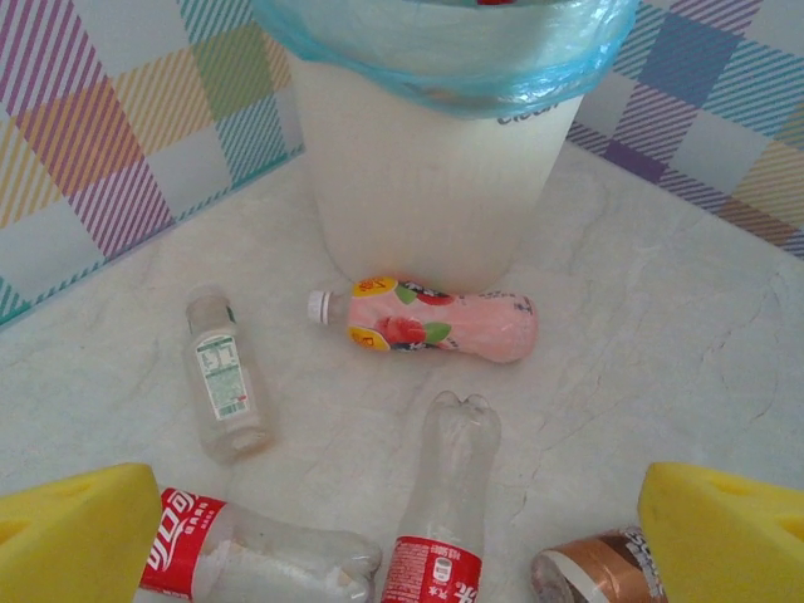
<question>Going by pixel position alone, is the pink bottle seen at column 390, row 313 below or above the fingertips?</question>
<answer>The pink bottle seen at column 390, row 313 appears above the fingertips in the image.</answer>
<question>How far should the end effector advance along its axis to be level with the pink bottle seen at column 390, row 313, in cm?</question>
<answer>Roughly 31.6 centimetres ahead of the tips.</answer>
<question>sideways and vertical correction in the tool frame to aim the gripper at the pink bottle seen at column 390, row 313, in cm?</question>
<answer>Shift 0.4 centimetres to the left and 12.5 centimetres down.</answer>
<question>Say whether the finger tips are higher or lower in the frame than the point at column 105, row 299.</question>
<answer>In the frame, the finger tips appear lower than the point at column 105, row 299.</answer>
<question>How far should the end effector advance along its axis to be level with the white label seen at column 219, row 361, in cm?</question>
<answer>Roughly 27.2 centimetres ahead of the tips.</answer>
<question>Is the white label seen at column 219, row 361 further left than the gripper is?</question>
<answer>Yes</answer>
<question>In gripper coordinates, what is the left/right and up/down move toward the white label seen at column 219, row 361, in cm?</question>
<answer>To line the gripper up with the white label seen at column 219, row 361 in its own frame, it should move 14.3 centimetres to the left and 14.6 centimetres down.</answer>
